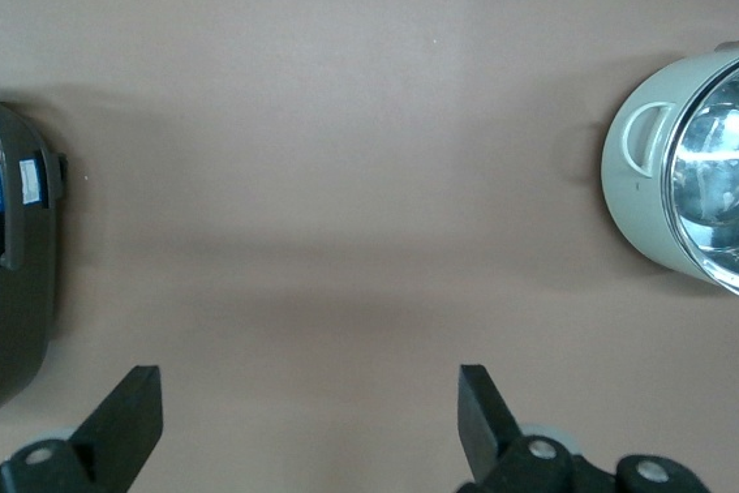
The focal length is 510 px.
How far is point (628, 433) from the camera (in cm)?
62.1
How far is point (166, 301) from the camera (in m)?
0.614
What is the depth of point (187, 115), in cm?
59.2
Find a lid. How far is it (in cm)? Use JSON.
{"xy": [713, 159], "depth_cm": 55.0}
